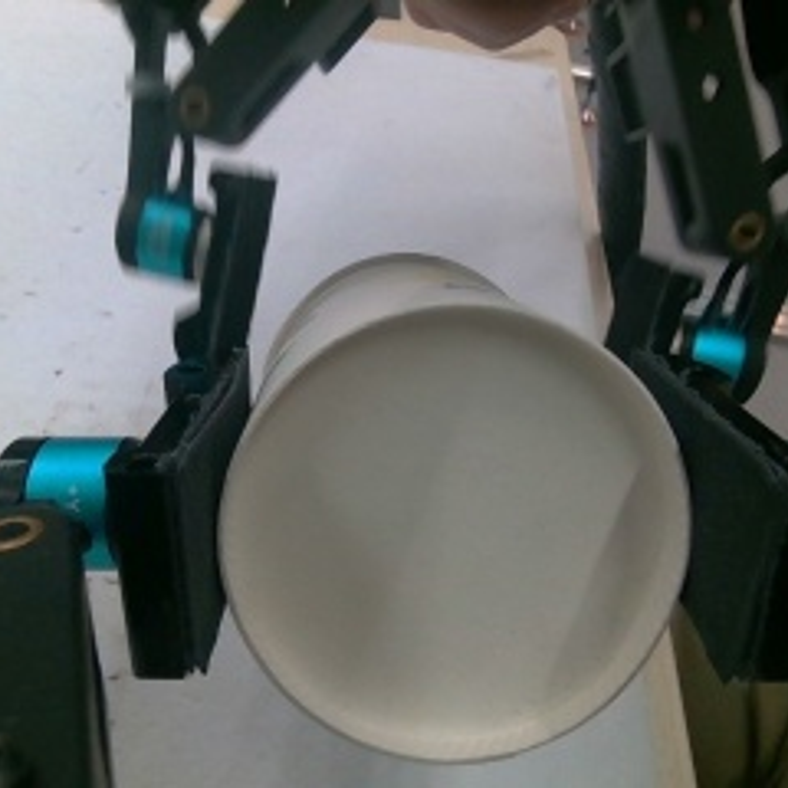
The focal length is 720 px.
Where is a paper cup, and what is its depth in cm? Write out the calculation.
Pixel: (454, 513)
Opposite edges: (250, 423), (661, 629)
Size in pixels = √((661 − 250)² + (629 − 423)²) = 460 px
Real size ≈ 5.4 cm
Distance = focal length × real size / size in pixels = 720 × 5.4 / 460 = 8.5 cm
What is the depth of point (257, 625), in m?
0.083
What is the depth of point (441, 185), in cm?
35.0
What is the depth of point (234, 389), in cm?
9.7
